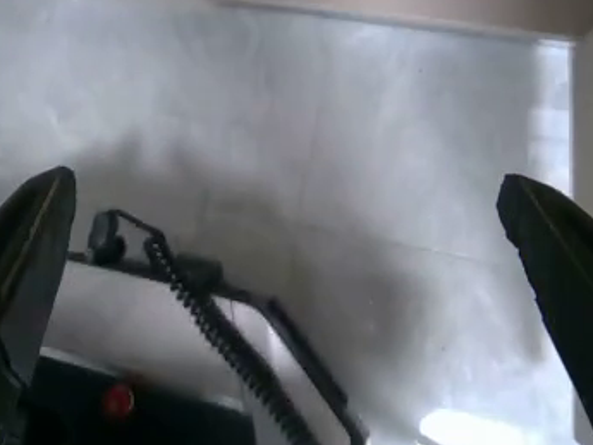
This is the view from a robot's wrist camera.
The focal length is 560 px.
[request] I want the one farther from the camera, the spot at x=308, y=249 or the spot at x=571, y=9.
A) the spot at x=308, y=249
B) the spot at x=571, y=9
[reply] A
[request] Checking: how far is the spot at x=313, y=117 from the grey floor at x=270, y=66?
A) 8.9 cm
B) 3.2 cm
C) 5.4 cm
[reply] A
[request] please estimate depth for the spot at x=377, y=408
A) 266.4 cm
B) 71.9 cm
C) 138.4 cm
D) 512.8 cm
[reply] B
